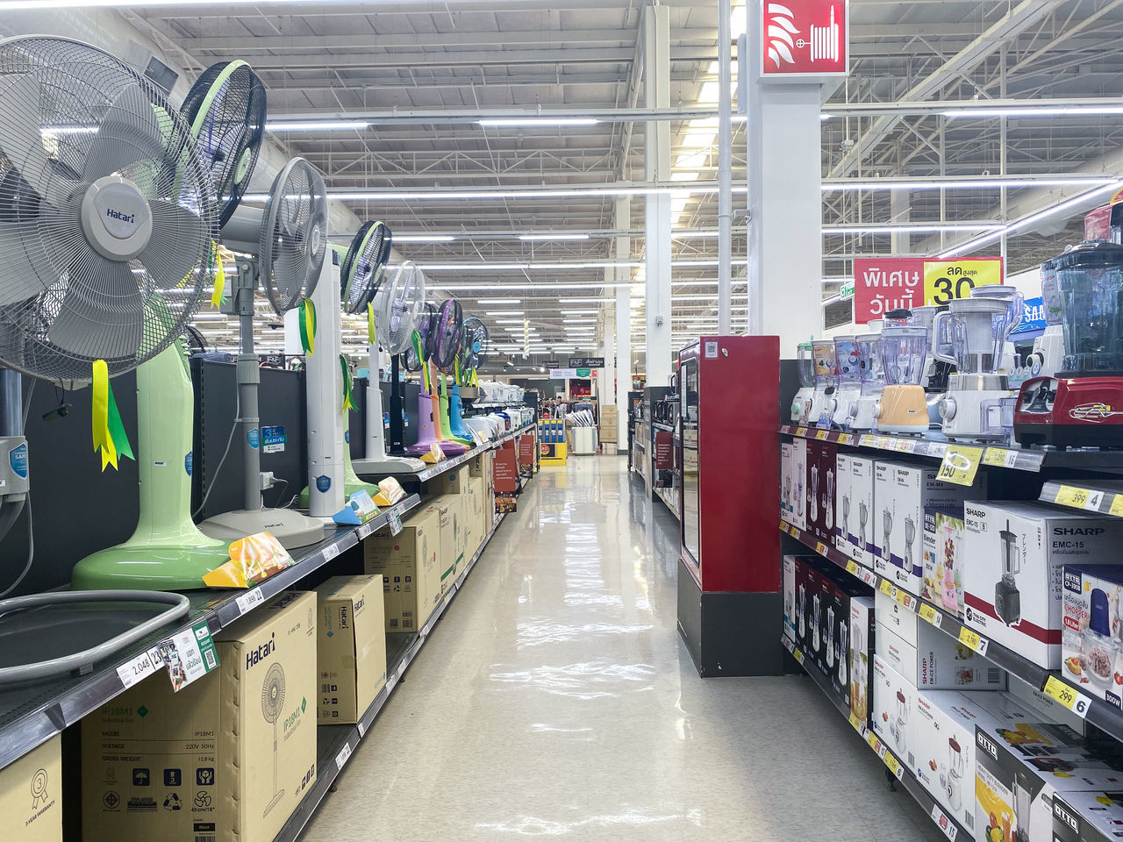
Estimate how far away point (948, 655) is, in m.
2.203
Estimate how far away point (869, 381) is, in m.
2.911
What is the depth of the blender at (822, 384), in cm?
319.5
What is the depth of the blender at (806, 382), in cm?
346.9
